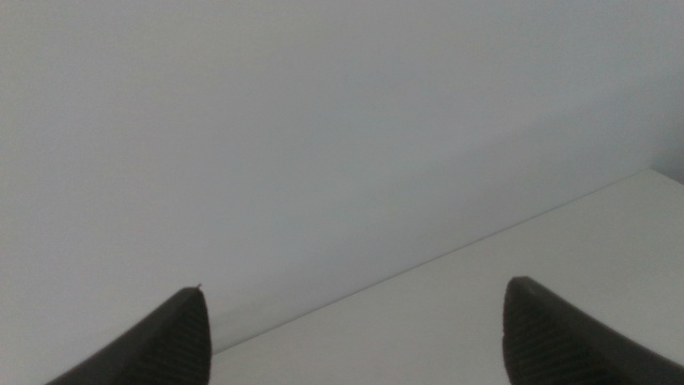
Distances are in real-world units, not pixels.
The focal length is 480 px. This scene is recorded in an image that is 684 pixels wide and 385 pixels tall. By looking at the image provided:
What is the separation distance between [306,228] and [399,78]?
230mm

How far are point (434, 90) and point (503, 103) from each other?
0.119m

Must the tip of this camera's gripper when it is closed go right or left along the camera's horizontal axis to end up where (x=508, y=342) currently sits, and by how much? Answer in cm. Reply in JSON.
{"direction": "right", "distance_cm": 3.6}

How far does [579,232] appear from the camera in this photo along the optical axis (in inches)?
30.15

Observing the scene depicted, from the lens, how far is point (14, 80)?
1.429ft

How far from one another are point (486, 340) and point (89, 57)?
1.871ft

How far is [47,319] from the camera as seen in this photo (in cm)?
57.3

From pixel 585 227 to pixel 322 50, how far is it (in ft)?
1.702

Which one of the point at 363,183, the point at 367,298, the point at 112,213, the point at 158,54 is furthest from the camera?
the point at 367,298

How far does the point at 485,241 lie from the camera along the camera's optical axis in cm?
79.6

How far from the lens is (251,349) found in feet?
2.285

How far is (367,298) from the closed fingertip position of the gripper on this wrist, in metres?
0.636

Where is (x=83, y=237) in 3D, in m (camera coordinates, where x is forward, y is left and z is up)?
(0.538, 0.285, -0.050)

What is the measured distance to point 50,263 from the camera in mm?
539

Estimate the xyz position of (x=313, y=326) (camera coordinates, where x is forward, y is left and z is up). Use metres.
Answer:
(0.712, 0.041, -0.197)

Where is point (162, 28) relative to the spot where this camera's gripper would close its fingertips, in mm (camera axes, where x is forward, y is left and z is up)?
(339, 172, 186)

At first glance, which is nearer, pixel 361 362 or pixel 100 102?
pixel 100 102

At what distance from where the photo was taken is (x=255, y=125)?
54.5cm

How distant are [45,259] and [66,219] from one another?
0.057 m

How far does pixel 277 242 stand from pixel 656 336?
1.591 feet

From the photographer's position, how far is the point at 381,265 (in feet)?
2.451

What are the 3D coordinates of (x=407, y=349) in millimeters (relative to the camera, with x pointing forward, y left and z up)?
(659, -90, -212)

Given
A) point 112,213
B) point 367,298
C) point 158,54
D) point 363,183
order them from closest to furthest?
point 158,54
point 112,213
point 363,183
point 367,298

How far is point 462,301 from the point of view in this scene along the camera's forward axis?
2.322ft

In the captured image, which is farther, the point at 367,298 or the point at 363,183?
the point at 367,298

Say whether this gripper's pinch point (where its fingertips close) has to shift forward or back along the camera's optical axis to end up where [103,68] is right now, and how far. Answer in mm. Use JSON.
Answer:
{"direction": "forward", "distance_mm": 338}

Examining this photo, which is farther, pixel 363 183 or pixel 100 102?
pixel 363 183
